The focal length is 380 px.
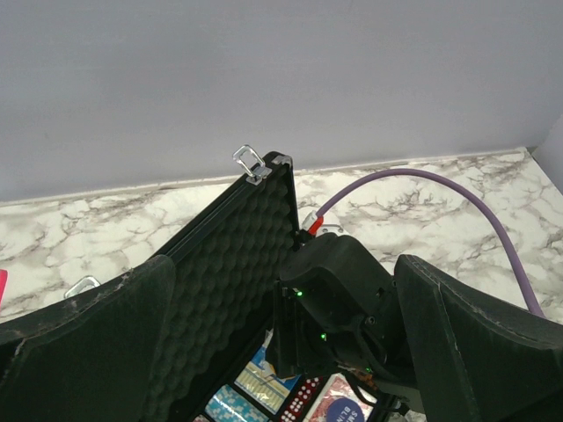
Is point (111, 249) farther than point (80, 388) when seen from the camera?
Yes

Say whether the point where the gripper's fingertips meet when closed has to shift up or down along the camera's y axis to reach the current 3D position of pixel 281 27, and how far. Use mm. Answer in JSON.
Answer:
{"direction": "up", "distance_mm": 271}

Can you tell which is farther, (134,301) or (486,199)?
(486,199)

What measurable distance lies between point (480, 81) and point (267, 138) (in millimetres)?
398

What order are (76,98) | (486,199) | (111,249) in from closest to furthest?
1. (76,98)
2. (111,249)
3. (486,199)

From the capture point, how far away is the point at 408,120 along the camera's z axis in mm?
705

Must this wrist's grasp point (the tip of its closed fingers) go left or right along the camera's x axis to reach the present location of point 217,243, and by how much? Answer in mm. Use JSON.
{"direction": "left", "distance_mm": 69}

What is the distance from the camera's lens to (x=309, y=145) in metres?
0.708

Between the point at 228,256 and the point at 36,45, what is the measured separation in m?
0.355

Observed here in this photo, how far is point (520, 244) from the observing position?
2.210 ft

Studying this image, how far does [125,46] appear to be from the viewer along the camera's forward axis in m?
0.505

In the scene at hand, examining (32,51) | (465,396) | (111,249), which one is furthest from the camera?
(111,249)

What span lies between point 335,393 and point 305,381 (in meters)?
0.041

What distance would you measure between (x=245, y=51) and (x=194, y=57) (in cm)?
7.1

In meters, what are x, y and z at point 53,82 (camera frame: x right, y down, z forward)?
(-0.304, -0.172, 0.526)

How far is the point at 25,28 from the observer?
0.469 meters

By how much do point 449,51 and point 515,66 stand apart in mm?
152

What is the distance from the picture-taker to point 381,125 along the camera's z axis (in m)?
0.703

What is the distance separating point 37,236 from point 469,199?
2.522 ft

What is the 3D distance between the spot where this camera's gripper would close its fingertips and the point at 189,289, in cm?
27.0

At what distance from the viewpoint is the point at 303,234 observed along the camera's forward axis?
0.416 metres

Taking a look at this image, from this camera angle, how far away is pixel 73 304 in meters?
0.096

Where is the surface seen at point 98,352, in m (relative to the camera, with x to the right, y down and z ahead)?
(-0.044, 0.035, 0.094)

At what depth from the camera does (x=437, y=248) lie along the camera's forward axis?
658 millimetres

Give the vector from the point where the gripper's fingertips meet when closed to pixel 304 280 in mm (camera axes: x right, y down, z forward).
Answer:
(15, 31, 130)

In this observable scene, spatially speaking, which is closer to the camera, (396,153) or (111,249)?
(111,249)

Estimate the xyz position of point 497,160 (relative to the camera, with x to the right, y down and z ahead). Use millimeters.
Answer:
(477, -112, 808)
